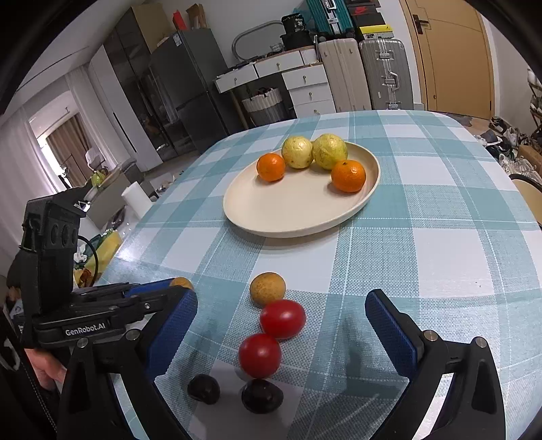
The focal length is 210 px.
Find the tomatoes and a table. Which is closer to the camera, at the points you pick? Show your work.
Tomatoes: at (283, 319), depth ≈ 12.9 cm
Table: at (451, 217), depth ≈ 16.0 cm
Depths: 12.9 < 16.0
Closer to the camera: tomatoes
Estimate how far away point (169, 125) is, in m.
2.03
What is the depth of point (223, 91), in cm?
150.4
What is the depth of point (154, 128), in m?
2.08
